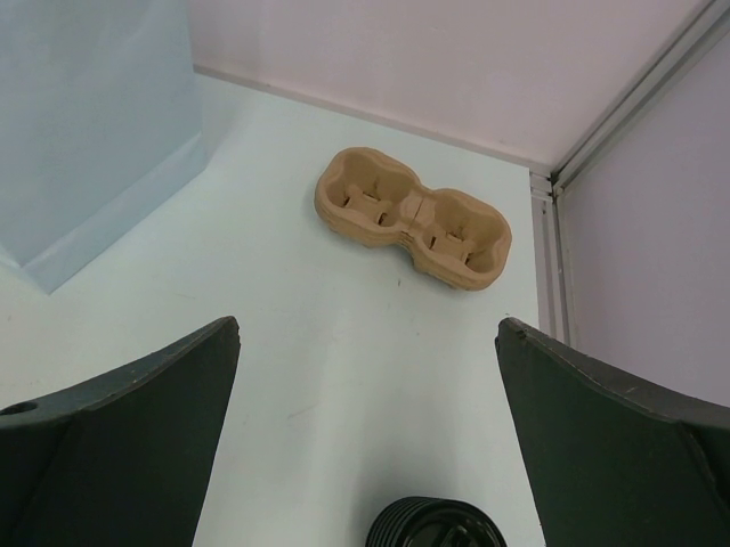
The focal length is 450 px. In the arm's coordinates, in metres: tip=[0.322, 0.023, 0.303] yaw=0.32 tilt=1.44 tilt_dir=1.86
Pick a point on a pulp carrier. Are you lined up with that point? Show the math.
Pulp carrier: pixel (413, 219)
Spot straight below the gripper: (297, 462)
Offset right in the picture ≈ 0.095 m
Offset up in the picture ≈ 0.229 m
Picture right, in the arm's axes = (cos(yaw), sin(yaw)) = (cos(0.32), sin(0.32)) = (0.949, 0.315)
Picture up, in the arm's axes = (-sin(yaw), cos(yaw)) = (-0.315, 0.949)
Move = offset right × picture right + offset up × picture up = 0.095 × (0.949, 0.315) + 0.229 × (-0.315, 0.949) = (0.018, 0.247) m
Goal = tip + move = (0.322, 0.023) + (0.018, 0.247) = (0.340, 0.270) m
Length of the move = √(0.018² + 0.247²) = 0.248 m
Lined up (within 0.02 m)? 0.248 ≥ 0.02, so no
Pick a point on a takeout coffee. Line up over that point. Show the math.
Takeout coffee: pixel (439, 527)
Spot straight below the gripper: (297, 462)
Offset right in the picture ≈ 0.100 m
Offset up in the picture ≈ -0.051 m
Picture right, in the arm's axes = (cos(yaw), sin(yaw)) = (cos(0.32), sin(0.32)) = (0.949, 0.315)
Picture up, in the arm's axes = (-sin(yaw), cos(yaw)) = (-0.315, 0.949)
Move = offset right × picture right + offset up × picture up = 0.100 × (0.949, 0.315) + (-0.051) × (-0.315, 0.949) = (0.111, -0.017) m
Goal = tip + move = (0.322, 0.023) + (0.111, -0.017) = (0.433, 0.006) m
Length of the move = √(0.111² + (-0.017)²) = 0.112 m
Lined up before the move (within 0.02 m)? 0.112 ≥ 0.02, so no
